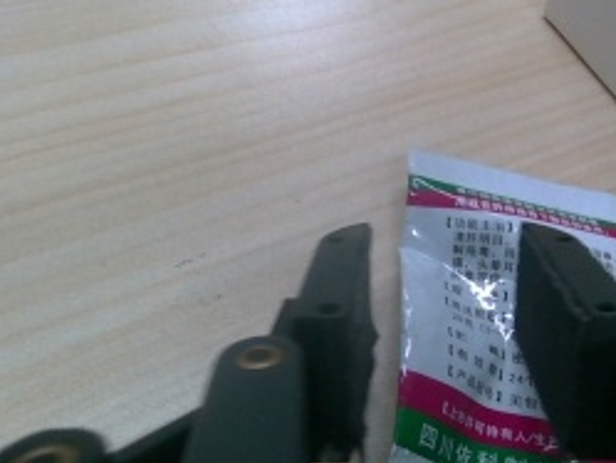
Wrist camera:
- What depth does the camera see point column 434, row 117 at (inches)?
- 5.7 inches
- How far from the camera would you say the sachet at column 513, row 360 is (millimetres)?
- 86 millimetres
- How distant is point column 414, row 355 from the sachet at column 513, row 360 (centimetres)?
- 1.9 centimetres
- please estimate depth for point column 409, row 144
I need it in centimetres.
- 14.0 centimetres
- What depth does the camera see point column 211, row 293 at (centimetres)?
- 11.9 centimetres
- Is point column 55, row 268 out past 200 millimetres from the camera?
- no
